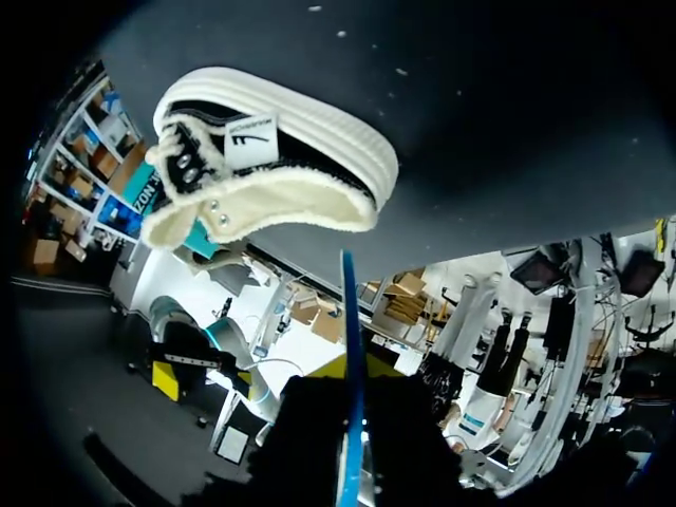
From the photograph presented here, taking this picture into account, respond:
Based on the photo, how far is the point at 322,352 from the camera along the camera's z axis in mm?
3276

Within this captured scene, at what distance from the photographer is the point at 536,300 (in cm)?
150.7

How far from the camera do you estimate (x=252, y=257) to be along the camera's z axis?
4.674ft

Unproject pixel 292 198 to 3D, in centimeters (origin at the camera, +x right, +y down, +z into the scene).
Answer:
(-5.1, -6.0, 17.6)

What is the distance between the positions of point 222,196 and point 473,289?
204.0cm

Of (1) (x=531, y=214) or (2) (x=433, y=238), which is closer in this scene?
(1) (x=531, y=214)

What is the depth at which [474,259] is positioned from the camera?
60.19 inches

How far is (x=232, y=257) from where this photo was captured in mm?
2188

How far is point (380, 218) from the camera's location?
9.08 inches

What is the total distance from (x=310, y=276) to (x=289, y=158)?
1350 millimetres

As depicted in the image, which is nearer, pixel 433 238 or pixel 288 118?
pixel 288 118

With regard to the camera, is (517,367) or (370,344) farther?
(370,344)

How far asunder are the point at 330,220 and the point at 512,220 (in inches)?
5.61

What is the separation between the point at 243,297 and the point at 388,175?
3.49m

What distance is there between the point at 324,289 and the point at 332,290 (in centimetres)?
5.0

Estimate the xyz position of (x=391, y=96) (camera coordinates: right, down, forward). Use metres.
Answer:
(0.022, -0.097, 0.095)

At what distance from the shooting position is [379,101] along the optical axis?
10.2 cm

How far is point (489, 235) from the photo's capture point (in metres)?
0.16

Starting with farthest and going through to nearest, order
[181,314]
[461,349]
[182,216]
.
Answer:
[461,349] > [181,314] > [182,216]

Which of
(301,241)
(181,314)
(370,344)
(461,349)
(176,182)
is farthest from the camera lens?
(370,344)

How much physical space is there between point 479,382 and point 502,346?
0.47 metres

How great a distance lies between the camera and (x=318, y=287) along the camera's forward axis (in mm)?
1444

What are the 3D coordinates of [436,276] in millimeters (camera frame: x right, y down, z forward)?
(866, 67, 2162)
